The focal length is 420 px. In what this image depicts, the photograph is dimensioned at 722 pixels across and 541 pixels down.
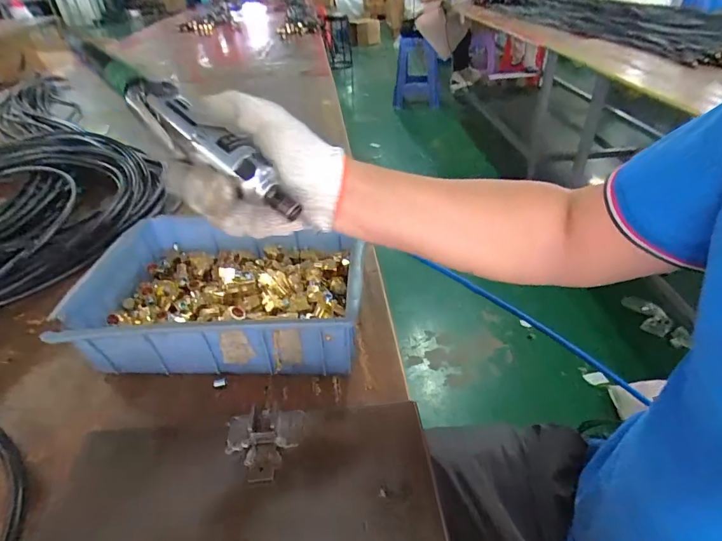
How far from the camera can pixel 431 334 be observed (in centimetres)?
151.7

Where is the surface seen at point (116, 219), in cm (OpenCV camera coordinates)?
(-39.4, -8.2, 67.6)

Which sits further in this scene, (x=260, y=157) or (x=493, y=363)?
(x=493, y=363)

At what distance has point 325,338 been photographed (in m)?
0.40

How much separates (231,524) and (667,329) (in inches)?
64.60

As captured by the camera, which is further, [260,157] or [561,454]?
[561,454]

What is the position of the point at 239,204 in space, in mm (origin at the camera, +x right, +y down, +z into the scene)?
(-96, -52, 333)

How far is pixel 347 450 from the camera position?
0.35m

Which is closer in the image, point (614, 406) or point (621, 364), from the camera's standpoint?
point (614, 406)

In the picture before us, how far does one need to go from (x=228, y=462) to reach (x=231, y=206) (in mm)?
211

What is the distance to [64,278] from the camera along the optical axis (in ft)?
1.86

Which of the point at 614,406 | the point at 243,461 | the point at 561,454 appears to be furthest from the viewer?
the point at 614,406

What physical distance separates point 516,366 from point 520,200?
111.1 cm

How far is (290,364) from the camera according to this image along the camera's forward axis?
1.389 ft

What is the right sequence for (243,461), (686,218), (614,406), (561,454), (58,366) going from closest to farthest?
(686,218), (243,461), (58,366), (561,454), (614,406)

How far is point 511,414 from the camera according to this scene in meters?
1.31

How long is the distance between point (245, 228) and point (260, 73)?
4.692 ft

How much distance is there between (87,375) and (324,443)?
275mm

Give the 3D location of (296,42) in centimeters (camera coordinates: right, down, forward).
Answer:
(-37.9, -134.3, 246.5)

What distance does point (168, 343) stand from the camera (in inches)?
15.59

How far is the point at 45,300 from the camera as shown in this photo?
56.1 centimetres

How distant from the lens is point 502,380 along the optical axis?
4.451 feet

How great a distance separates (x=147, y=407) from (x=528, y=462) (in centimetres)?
44.9
